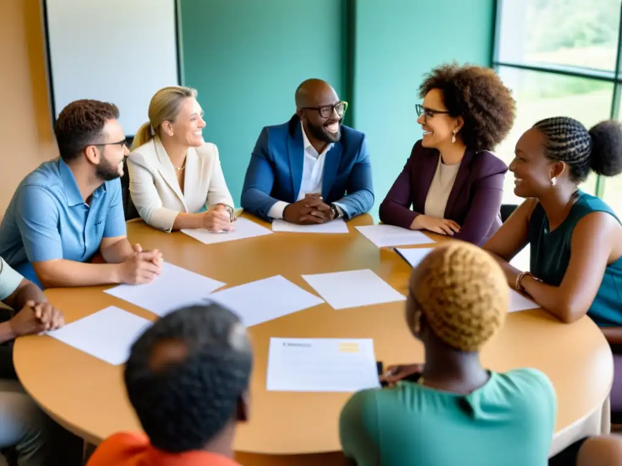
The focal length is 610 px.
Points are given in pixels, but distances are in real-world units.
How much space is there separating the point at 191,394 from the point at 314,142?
218 centimetres

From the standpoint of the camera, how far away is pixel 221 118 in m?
4.21

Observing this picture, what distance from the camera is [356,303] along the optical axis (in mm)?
1754

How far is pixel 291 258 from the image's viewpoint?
2125 mm

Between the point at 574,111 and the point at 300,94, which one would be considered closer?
the point at 300,94

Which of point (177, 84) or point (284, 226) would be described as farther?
point (177, 84)

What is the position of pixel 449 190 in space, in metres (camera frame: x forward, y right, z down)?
(2.58, 0.58, -0.18)

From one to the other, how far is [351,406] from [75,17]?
3.30 meters

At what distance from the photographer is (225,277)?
1.95 m

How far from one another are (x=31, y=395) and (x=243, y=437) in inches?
19.6

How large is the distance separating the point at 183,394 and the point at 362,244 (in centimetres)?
154

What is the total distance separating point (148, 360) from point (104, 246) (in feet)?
4.87

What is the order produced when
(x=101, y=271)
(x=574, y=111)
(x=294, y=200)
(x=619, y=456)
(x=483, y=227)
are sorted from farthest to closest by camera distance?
(x=574, y=111) → (x=294, y=200) → (x=483, y=227) → (x=101, y=271) → (x=619, y=456)

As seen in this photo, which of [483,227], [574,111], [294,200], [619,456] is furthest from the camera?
[574,111]

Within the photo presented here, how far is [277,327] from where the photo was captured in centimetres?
161

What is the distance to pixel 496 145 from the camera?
8.54 ft

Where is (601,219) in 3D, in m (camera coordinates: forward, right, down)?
(1.77, 0.84, -0.04)

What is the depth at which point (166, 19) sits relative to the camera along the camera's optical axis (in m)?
3.83

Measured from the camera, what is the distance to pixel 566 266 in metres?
1.85

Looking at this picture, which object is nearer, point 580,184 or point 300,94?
point 580,184

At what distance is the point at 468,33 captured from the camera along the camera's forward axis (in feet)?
14.3

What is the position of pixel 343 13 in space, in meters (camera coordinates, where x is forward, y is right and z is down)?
(4.22, 0.22, -1.51)

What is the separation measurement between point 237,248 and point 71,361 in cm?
88
